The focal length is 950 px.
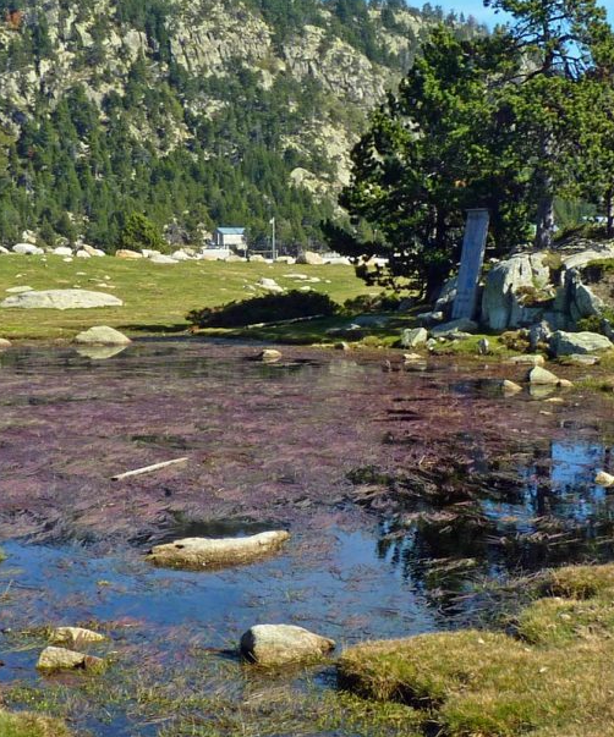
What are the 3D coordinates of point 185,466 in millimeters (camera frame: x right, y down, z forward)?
(-4483, 3612, 35140)

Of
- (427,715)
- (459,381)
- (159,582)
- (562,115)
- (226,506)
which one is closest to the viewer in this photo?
(427,715)

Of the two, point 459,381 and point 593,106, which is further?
point 593,106

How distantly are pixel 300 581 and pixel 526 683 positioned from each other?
807cm

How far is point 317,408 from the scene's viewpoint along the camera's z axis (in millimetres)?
47038

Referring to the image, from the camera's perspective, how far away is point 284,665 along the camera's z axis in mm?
17945

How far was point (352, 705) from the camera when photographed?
16.3 meters

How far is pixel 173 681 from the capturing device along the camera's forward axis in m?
17.3

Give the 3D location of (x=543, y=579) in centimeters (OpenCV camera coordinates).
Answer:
(556, 498, 2246)

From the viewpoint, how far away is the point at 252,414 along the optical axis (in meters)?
45.9

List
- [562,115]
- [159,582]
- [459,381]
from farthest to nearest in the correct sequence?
[562,115], [459,381], [159,582]

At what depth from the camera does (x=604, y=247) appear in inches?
2974

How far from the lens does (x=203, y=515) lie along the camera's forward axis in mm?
28852

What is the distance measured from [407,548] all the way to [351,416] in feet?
63.3

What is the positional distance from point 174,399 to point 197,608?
99.5 feet

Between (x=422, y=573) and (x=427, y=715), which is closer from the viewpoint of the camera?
(x=427, y=715)

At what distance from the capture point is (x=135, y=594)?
22083 millimetres

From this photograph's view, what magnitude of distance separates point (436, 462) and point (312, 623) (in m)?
16.3

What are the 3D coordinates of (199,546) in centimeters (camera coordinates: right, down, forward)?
(-276, 462, 2464)

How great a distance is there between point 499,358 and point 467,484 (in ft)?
110

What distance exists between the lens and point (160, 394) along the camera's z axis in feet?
173

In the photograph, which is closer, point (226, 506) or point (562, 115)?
point (226, 506)

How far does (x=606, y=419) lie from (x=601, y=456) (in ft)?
23.7
